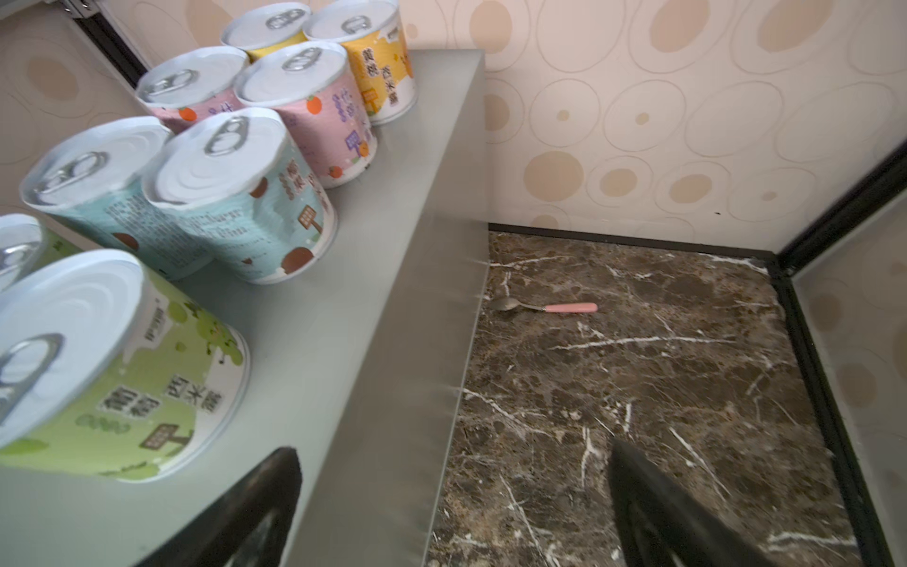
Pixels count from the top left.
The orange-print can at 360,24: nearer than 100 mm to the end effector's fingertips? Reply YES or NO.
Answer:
NO
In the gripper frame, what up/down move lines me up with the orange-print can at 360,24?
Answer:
141 mm up
